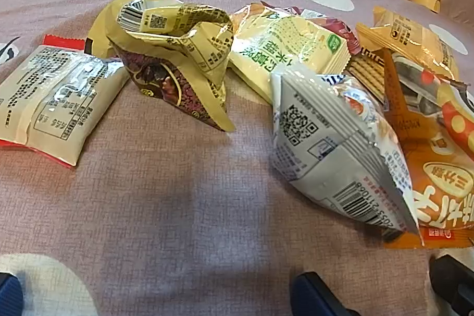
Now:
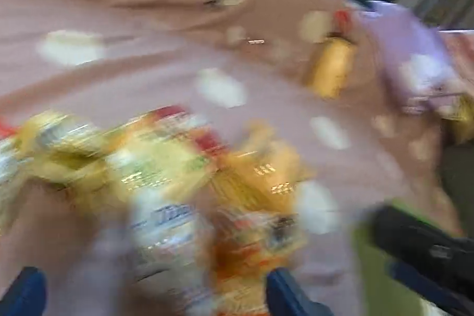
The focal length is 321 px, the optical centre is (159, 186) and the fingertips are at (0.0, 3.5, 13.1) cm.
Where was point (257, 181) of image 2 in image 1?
[411, 51]
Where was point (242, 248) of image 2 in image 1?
[432, 114]
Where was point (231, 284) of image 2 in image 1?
[422, 176]
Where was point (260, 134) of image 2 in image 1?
[390, 16]
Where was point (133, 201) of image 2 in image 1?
[276, 74]
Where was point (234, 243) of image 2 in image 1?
[417, 112]
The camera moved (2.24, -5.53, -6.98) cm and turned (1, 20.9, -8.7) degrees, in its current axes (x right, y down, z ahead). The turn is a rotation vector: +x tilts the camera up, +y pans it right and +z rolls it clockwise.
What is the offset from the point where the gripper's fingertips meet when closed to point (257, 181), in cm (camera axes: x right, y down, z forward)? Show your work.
Match in image 1: (411, 51)
Lens distortion: too large to triangulate
Depth by eye: about 26.4 cm
Right of the camera: about 8.3 cm
Down from the camera: about -0.4 cm
Offset = (right, down, depth) - fingertips = (8.3, -0.4, 26.4) - (0.0, 3.5, 13.1) = (8.3, -3.9, 13.3) cm
Would the fingertips close on that exact spot? no
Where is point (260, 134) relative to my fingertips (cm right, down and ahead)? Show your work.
Match in image 1: (390, 16)
Lens distortion: too large to triangulate
Depth by eye: about 30.2 cm
Right of the camera: about 9.9 cm
Down from the camera: about -5.1 cm
Offset = (right, down, depth) - fingertips = (9.9, -5.1, 30.2) - (0.0, 3.5, 13.1) = (9.9, -8.6, 17.1) cm
Would the fingertips close on that exact spot? no
